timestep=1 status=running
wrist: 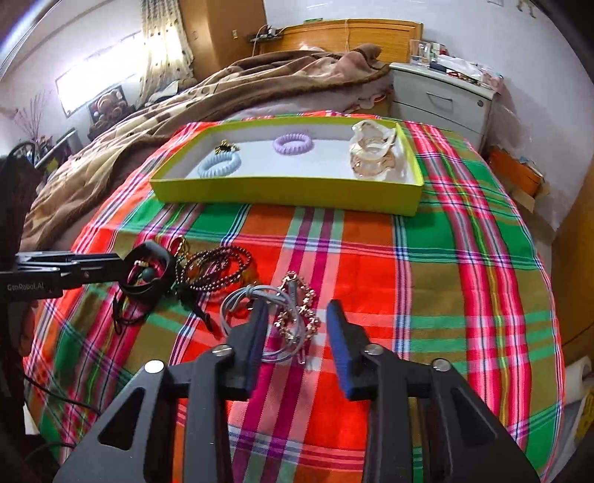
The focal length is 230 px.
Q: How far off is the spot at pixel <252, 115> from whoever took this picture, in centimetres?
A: ~52.2cm
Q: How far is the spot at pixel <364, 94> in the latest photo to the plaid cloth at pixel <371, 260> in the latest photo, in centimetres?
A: ~79.6cm
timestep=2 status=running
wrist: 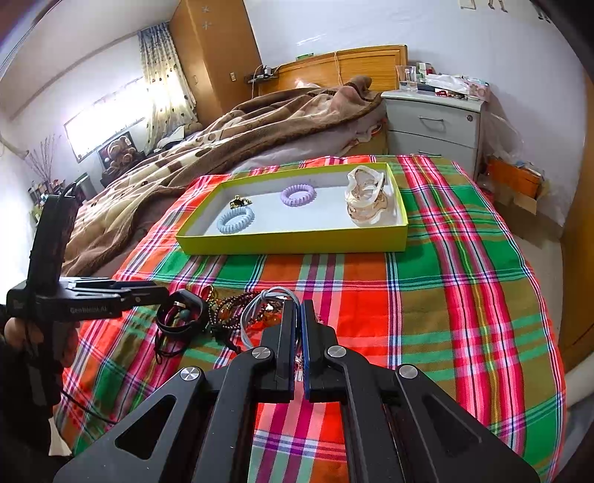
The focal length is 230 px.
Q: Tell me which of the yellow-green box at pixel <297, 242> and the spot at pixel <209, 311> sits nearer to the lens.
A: the spot at pixel <209, 311>
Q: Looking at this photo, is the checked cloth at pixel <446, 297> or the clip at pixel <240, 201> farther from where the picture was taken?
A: the clip
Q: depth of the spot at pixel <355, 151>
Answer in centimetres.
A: ~79.1cm
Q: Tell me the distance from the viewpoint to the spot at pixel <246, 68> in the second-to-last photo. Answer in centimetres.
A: ~106.5cm
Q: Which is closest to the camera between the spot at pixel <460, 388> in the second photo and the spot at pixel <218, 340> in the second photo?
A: the spot at pixel <460, 388> in the second photo
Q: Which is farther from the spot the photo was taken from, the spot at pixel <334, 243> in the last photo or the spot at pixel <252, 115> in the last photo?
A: the spot at pixel <252, 115> in the last photo
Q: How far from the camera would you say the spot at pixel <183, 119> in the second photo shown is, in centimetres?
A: ~207.9cm
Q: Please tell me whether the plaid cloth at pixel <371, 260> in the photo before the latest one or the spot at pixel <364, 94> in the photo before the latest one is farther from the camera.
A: the spot at pixel <364, 94> in the photo before the latest one
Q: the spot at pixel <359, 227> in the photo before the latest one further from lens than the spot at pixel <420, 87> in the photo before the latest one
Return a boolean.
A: false
